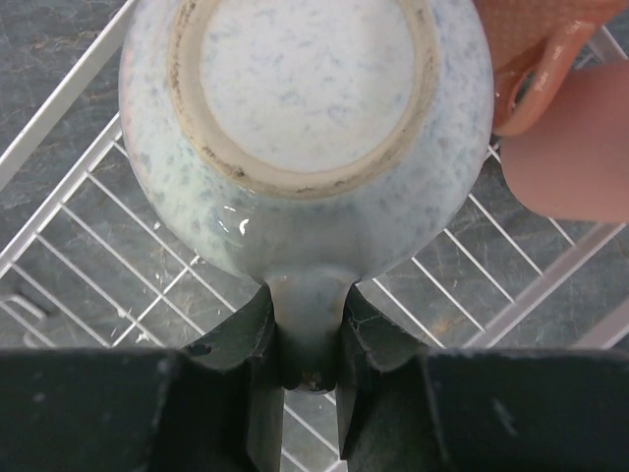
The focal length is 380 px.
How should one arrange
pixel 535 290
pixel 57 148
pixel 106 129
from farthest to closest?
pixel 57 148 > pixel 535 290 > pixel 106 129

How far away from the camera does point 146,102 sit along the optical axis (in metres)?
0.07

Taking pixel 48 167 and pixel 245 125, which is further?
pixel 48 167

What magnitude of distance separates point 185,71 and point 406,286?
25.2 centimetres

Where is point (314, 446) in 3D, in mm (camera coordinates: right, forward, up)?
(0, 319, -175)

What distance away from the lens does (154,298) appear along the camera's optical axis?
292mm

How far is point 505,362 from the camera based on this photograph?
37 millimetres

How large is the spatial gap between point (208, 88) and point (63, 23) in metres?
0.27

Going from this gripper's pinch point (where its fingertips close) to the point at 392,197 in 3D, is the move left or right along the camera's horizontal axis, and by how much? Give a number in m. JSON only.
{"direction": "right", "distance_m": 0.017}

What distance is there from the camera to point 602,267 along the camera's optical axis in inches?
11.56

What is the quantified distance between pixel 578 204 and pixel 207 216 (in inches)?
7.51

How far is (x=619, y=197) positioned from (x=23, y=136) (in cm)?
25.7

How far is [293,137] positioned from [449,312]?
0.27 metres

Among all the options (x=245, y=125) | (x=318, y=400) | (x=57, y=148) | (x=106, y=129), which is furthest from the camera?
(x=318, y=400)

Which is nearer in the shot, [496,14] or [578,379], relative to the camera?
[578,379]

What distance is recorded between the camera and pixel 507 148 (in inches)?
8.70

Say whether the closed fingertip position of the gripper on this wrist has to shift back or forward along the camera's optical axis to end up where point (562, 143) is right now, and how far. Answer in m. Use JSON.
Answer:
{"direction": "forward", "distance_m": 0.030}

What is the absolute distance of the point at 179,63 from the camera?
0.07 meters

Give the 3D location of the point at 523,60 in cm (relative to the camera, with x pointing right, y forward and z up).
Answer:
(9.7, 17.6, 8.2)

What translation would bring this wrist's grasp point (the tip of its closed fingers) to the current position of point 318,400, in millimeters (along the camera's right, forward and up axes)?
(5, 161, -116)

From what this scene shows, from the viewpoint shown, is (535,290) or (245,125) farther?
(535,290)

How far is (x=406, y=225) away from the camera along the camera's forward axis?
7.9 cm

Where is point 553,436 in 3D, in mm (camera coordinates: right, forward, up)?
(20, 31, -16)

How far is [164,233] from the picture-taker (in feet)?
0.92

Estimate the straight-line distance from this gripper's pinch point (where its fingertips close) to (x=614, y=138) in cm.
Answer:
13.5

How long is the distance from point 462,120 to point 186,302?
26.1cm

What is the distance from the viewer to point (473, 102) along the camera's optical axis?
0.252ft
